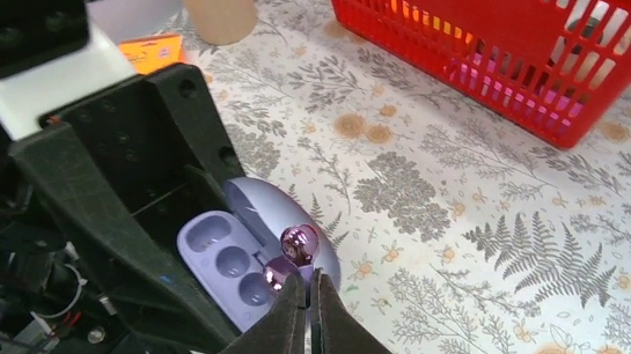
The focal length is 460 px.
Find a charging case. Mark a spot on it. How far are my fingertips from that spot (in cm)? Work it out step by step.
Where the fingertips would meet: at (309, 284), depth ≈ 14.9 cm
Charging case: at (227, 249), depth ≈ 17.8 cm
Ahead = object depth - fingertip depth = 17.8 - 14.9 = 2.9 cm
Right of the fingertips ≈ -3.2 cm
Down from the fingertips ≈ -1.0 cm
Straight-line distance = √(ahead² + right² + down²) = √(2.9² + (-3.2)² + (-1.0)²) = 4.4 cm
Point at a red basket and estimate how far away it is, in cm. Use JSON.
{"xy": [541, 30], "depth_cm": 42.4}
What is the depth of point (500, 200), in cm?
52.5
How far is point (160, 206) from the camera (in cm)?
21.2
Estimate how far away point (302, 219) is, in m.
0.17
